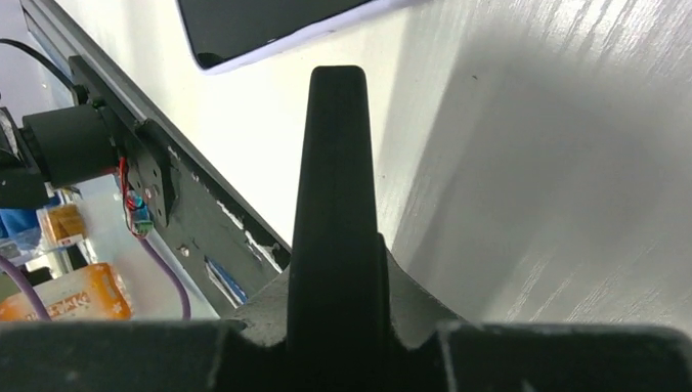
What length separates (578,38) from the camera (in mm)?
96

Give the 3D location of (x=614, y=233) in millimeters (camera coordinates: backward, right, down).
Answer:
(-105, 64, 9)

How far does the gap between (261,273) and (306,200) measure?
0.647 ft

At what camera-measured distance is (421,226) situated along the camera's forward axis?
0.500ft

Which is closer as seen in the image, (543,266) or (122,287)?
(543,266)

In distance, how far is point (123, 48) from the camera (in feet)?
1.05

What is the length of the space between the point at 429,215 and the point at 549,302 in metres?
0.04

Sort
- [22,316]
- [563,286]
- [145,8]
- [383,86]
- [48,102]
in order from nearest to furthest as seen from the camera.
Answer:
[563,286]
[383,86]
[145,8]
[22,316]
[48,102]

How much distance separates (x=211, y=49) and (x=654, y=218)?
0.18 meters

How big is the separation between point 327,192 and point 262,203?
15.9 cm

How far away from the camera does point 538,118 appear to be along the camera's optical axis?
10.9cm

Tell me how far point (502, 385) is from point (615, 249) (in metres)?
0.09

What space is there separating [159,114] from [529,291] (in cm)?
28.3

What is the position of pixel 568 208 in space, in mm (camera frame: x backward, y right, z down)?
(-111, 57, 3)

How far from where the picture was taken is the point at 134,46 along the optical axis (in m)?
0.30

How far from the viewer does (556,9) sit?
0.10 metres

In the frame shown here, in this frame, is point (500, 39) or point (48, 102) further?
point (48, 102)

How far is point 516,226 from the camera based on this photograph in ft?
0.41

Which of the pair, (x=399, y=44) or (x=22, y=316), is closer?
(x=399, y=44)

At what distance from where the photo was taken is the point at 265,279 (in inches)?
10.48

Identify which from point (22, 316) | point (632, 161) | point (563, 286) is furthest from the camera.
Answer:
point (22, 316)

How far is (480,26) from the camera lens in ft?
0.37

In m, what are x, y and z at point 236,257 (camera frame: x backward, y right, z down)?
(-0.289, -0.071, 0.040)
